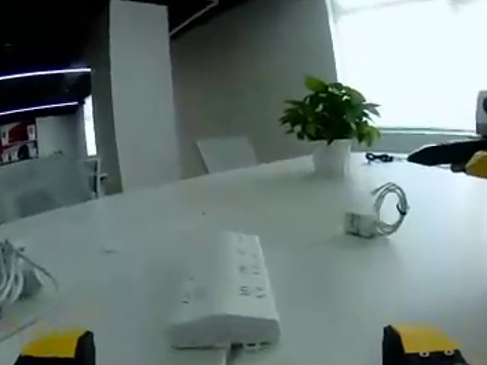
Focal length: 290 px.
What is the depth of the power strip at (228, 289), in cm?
28.0
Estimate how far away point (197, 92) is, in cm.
406.4
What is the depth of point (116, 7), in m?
2.645
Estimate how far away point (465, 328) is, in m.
0.180
